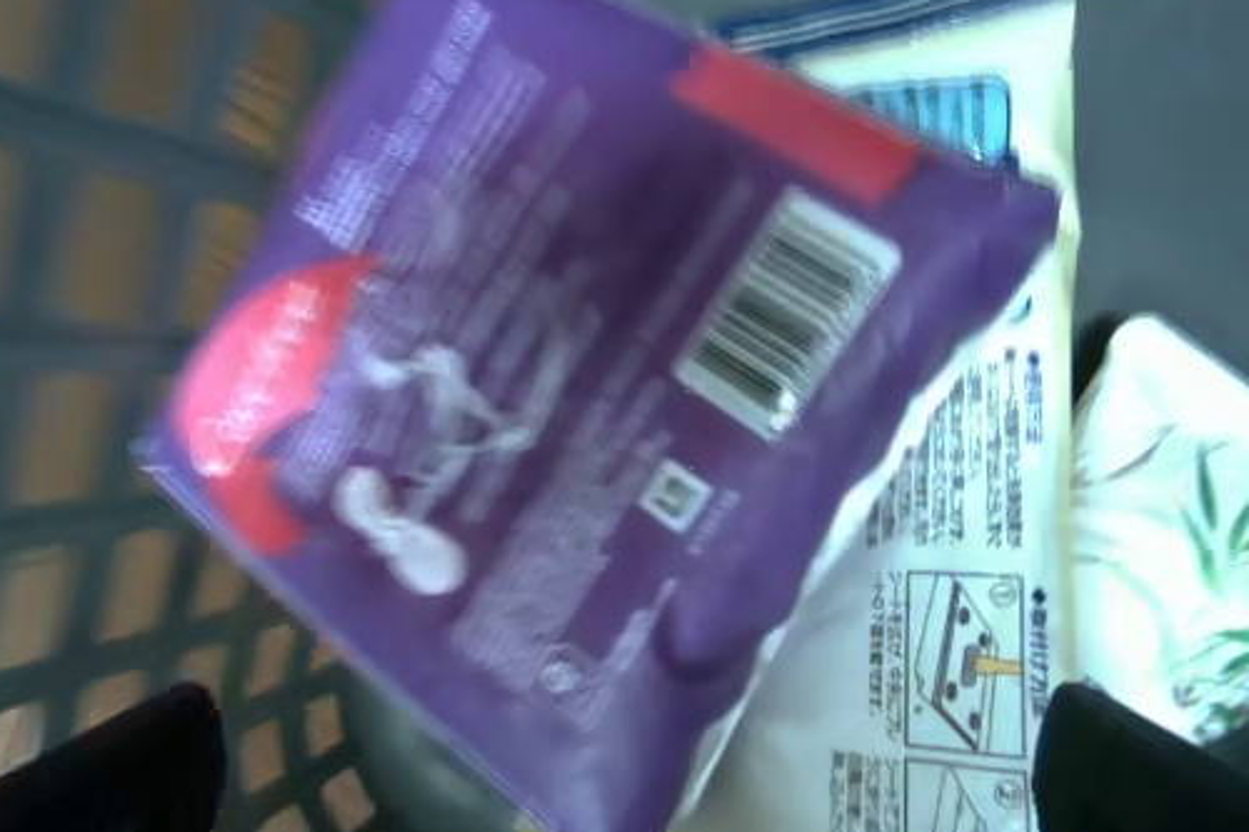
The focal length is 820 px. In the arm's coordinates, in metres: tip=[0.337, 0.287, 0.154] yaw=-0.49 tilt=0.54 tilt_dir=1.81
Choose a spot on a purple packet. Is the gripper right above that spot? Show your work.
Purple packet: pixel (560, 416)
Spot straight below the gripper: (692, 640)
Offset right in the picture ~ -0.022 m
Offset up in the picture ~ 0.035 m
Picture right, in the arm's axes = (cos(yaw), sin(yaw)) = (cos(-0.49), sin(-0.49)) = (0.882, -0.471)
Picture up, in the arm's axes = (-sin(yaw), cos(yaw)) = (0.471, 0.882)
Move = offset right * picture right + offset up * picture up = -0.022 * (0.882, -0.471) + 0.035 * (0.471, 0.882) = (-0.003, 0.041) m
Goal = tip + move = (0.337, 0.287) + (-0.003, 0.041) = (0.334, 0.328) m
Distance to move = sqrt((-0.003)**2 + 0.041**2) = 0.041 m
Lined up (within 0.02 m)? 0.041 >= 0.02, so no
